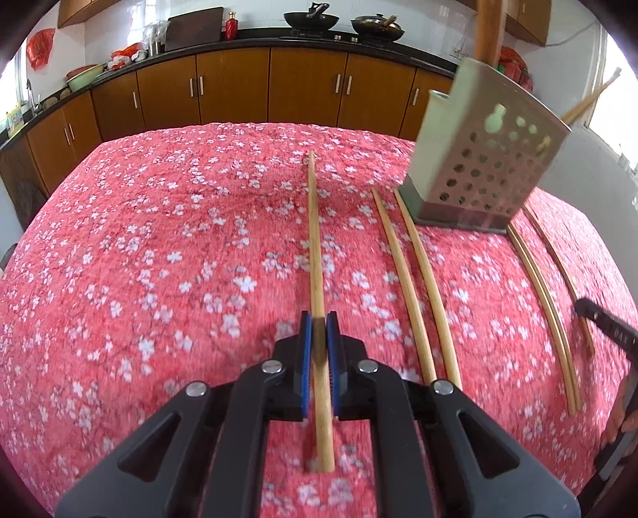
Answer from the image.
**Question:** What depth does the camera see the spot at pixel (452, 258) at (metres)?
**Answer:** 0.181m

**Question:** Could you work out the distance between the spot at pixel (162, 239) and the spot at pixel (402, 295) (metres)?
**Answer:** 0.178m

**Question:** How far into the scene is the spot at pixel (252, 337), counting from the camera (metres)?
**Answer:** 0.125m

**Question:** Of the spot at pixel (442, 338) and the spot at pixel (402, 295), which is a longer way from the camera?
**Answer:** the spot at pixel (402, 295)

